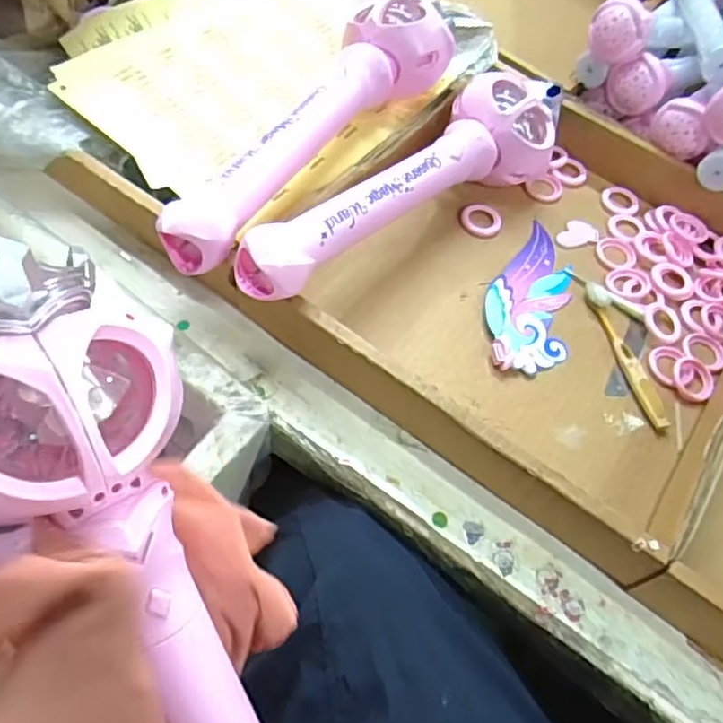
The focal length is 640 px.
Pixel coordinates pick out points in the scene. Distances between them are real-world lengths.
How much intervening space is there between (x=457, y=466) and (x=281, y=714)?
195mm

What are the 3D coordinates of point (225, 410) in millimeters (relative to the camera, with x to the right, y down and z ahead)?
(-91, 33, 436)

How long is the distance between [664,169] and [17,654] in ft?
2.009

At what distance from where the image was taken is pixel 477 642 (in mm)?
427

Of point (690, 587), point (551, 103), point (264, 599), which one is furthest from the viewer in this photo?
point (551, 103)

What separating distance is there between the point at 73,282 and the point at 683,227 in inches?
21.39

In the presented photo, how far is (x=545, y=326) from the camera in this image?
0.529m

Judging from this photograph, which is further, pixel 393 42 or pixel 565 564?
pixel 393 42

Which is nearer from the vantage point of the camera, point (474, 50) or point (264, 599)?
point (264, 599)

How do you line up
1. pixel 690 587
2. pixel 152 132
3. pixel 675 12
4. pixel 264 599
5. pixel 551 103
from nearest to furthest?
pixel 264 599
pixel 690 587
pixel 152 132
pixel 551 103
pixel 675 12

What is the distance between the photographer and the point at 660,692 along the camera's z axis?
39.9cm

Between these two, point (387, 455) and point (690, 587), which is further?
point (387, 455)

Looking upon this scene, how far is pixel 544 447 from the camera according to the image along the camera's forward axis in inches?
18.77

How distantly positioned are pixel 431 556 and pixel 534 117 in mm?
380

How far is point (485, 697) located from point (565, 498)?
137mm

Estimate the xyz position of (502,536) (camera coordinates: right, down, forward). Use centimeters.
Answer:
(9.7, 12.1, 44.0)

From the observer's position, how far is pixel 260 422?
1.429 ft

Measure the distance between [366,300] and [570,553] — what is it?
244 mm

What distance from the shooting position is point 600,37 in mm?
579

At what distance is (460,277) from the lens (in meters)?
0.549

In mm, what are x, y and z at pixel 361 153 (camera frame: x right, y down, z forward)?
(0, -180, 557)

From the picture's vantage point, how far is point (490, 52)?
625 millimetres

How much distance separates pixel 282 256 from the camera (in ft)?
1.378
